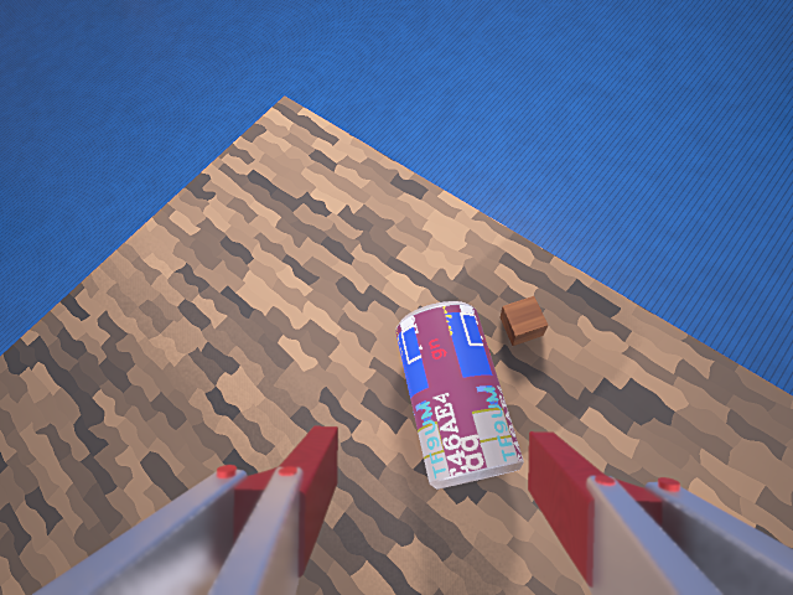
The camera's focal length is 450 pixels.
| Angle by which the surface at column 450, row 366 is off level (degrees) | 1 |
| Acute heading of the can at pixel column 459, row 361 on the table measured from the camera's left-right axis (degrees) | 78 |
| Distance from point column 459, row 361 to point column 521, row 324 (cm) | 7.4 |
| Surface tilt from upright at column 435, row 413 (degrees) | 58 |
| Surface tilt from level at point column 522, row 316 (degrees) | 0 |
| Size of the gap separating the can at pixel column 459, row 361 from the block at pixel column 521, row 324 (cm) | 2.2 |
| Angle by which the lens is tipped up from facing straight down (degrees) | 25 |
